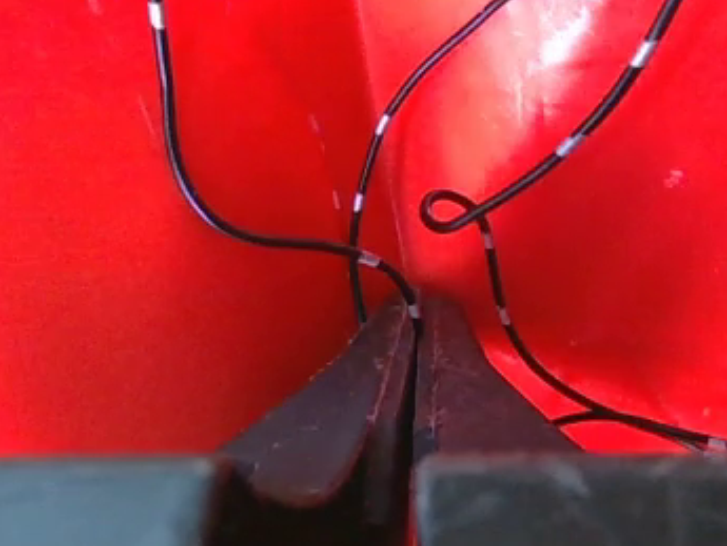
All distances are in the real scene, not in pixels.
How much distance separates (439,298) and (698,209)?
0.046m

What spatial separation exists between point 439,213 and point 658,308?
3.9cm

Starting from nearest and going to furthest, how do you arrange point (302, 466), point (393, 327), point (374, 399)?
point (302, 466)
point (374, 399)
point (393, 327)

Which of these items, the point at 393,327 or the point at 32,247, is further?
the point at 393,327

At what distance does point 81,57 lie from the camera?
9.3cm

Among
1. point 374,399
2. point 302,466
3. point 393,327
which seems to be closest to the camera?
point 302,466

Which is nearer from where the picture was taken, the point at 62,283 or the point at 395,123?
the point at 62,283

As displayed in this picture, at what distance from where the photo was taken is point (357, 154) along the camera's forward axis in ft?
0.433

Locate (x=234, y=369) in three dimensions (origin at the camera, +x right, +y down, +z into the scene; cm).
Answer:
(-1.8, 1.4, 12.2)

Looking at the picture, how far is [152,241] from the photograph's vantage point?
10.6 centimetres

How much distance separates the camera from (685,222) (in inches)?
4.49

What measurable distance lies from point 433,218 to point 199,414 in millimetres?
50

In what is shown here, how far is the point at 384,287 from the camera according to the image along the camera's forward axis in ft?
0.476

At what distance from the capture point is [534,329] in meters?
0.141

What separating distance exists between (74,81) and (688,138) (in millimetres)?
77

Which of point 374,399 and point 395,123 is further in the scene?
point 395,123

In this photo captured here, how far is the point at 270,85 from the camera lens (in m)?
0.115

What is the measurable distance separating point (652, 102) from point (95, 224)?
7.2 centimetres

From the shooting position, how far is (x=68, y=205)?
0.315 feet

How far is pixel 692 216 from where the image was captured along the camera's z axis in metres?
0.113

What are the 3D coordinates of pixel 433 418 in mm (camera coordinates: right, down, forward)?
(8, 16, 90)

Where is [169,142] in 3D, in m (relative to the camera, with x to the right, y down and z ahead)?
(-0.024, -0.016, 0.105)
